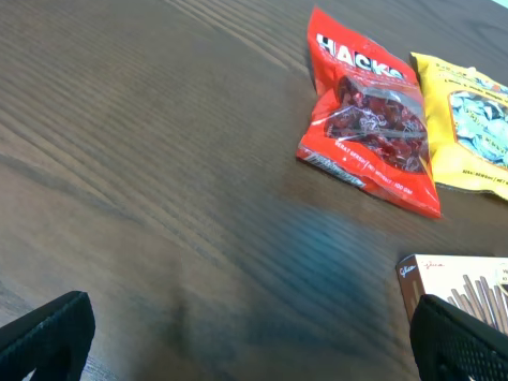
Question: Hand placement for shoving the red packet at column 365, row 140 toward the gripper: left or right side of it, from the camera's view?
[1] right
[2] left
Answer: [1] right

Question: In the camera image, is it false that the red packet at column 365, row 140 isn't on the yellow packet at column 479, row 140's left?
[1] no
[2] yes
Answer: [2] yes

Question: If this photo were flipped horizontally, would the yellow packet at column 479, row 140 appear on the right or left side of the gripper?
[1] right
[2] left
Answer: [2] left

